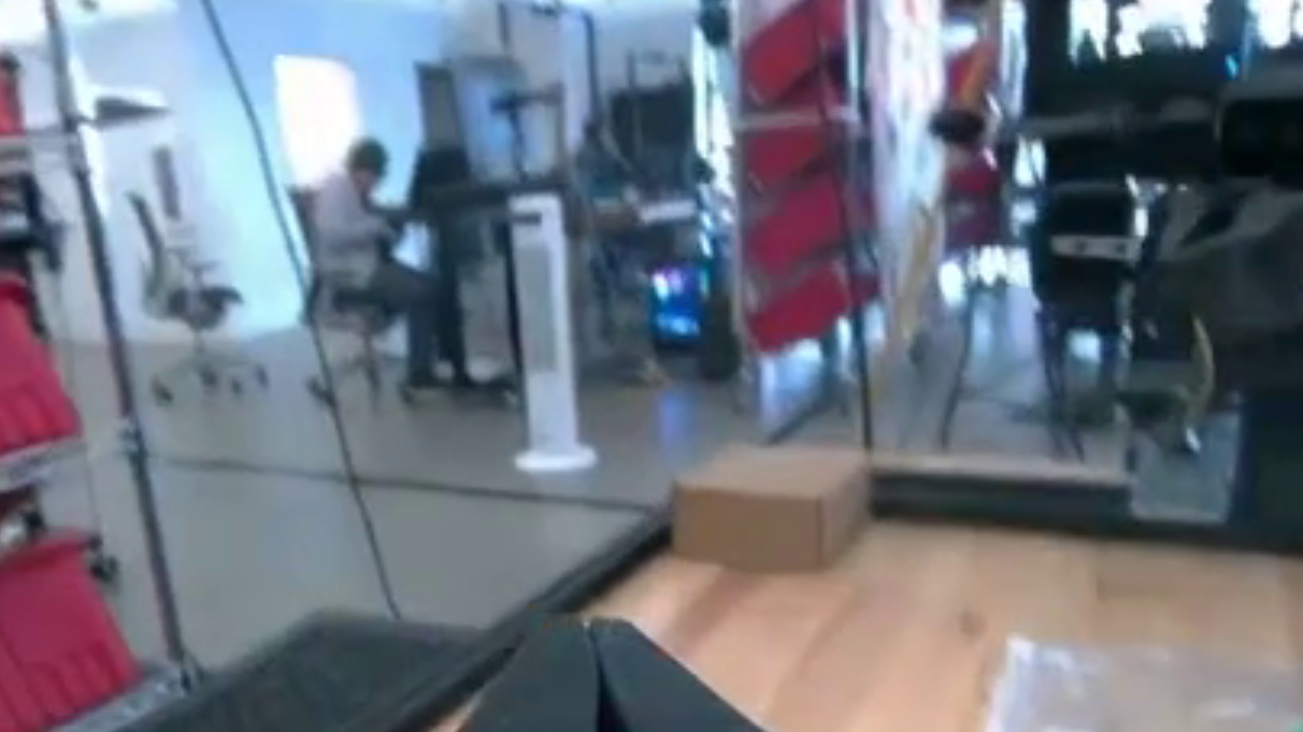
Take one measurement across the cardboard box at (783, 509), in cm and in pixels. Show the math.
Actual size ≈ 13.0 cm
Opposite edges: (675, 509), (865, 509)
Apparent size = 865 - 675 = 190 px
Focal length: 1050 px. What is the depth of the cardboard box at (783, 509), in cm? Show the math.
Distance from the camera = focal length · actual size / apparent size = 1050 · 13.0 / 190 = 71.8 cm
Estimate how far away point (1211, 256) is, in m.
0.472
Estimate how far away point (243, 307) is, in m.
4.662
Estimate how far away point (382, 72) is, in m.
4.514
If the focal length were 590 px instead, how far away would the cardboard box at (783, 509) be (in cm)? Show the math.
Distance from the camera = focal length · actual size / apparent size = 590 · 13.0 / 190 = 40.4 cm
